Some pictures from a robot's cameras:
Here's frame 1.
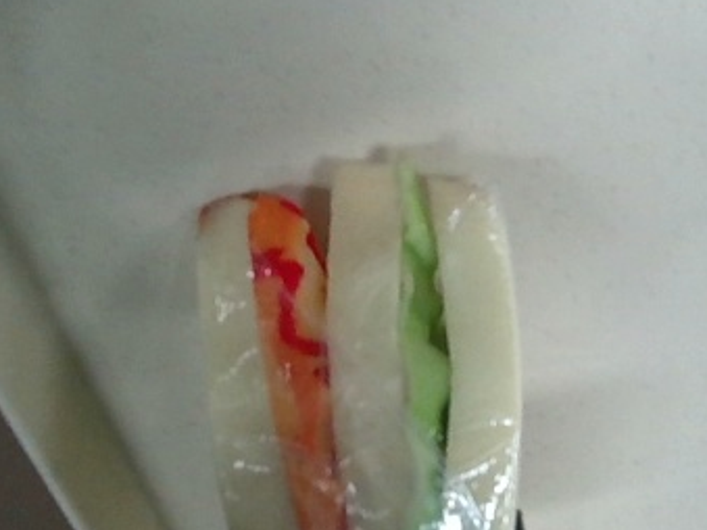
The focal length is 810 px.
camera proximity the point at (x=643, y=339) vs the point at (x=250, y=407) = point at (x=250, y=407)
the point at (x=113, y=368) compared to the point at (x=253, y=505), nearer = point at (x=253, y=505)
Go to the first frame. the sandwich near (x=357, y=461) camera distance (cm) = 12.2
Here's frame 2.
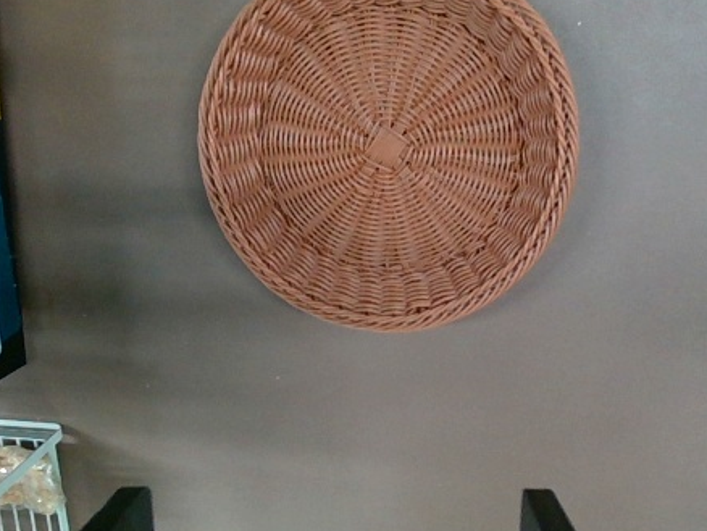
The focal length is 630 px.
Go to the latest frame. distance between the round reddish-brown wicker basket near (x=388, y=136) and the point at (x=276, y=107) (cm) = 9.6
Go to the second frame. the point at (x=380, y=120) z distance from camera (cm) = 52.0
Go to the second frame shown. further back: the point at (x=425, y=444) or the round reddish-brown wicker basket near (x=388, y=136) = point at (x=425, y=444)
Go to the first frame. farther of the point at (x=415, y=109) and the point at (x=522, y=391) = point at (x=522, y=391)
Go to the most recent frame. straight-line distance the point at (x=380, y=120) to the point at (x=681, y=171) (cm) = 25.3
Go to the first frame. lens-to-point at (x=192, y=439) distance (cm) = 17.1
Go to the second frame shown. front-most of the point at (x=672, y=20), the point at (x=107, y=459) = point at (x=672, y=20)
